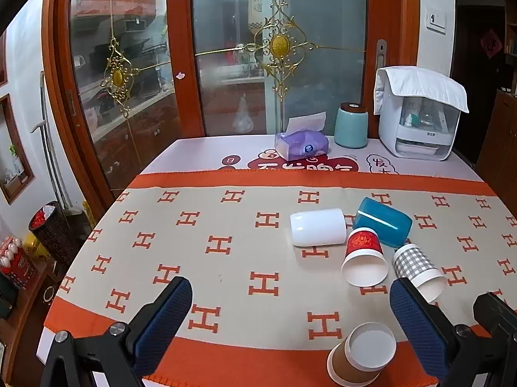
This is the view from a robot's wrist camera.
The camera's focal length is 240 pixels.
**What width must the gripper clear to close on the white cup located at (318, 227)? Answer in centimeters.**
I'd put it at 6.0 cm.

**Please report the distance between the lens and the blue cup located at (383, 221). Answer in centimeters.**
39.1 cm from the camera.

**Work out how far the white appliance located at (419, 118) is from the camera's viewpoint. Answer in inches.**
Depth: 24.1 in.

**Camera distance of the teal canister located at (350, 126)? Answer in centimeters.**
Around 68.4 cm.

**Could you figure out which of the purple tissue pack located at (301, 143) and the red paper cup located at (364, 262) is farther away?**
the purple tissue pack

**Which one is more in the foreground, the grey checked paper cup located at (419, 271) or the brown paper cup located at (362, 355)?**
The brown paper cup is nearer.

